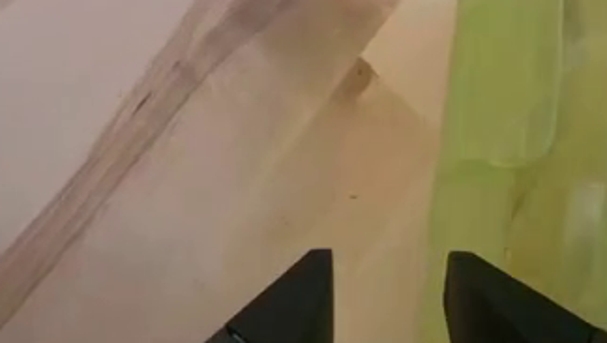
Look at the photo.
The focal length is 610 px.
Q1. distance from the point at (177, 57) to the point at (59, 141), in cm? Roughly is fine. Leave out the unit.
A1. 4

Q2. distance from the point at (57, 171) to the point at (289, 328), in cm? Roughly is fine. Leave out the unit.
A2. 12

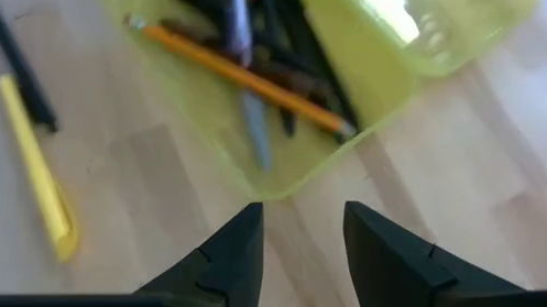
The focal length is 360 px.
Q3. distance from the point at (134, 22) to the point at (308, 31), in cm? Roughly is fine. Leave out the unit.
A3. 13

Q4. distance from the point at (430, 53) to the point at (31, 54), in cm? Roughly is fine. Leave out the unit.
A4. 30

